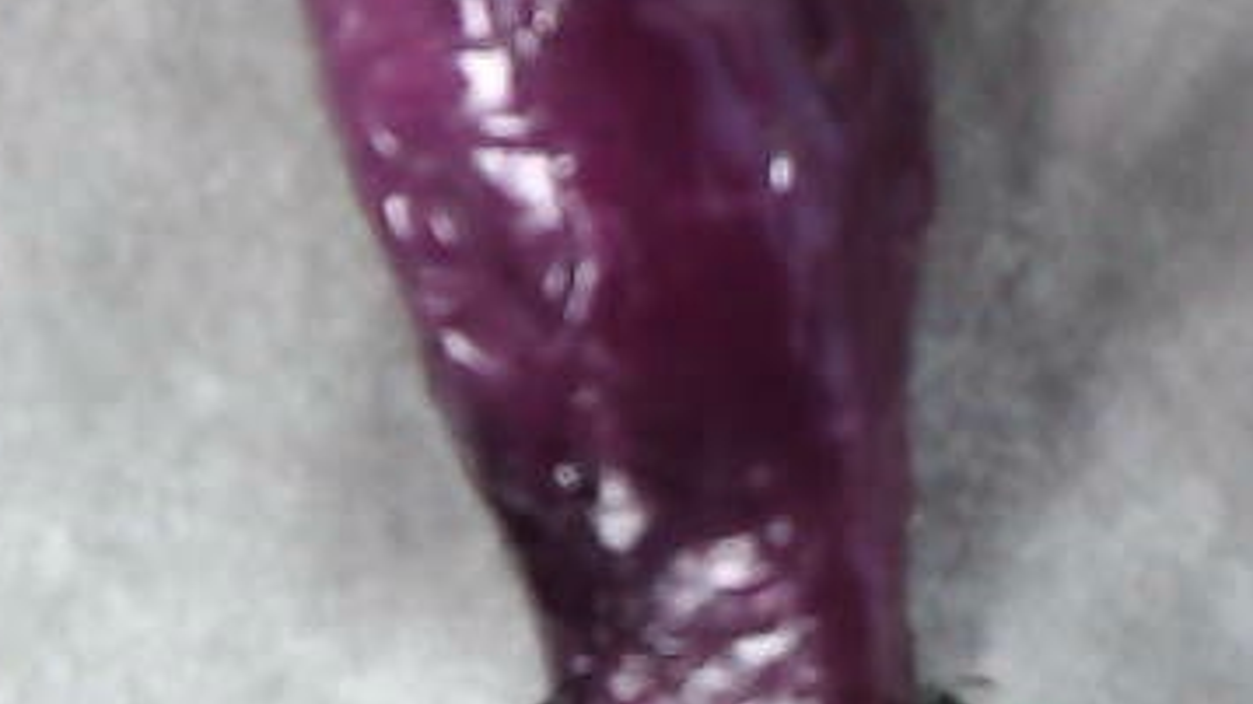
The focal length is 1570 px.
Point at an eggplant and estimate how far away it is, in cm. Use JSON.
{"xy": [628, 117], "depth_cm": 8.3}
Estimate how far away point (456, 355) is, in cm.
9.2
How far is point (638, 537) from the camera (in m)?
0.097
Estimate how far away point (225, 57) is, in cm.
12.3
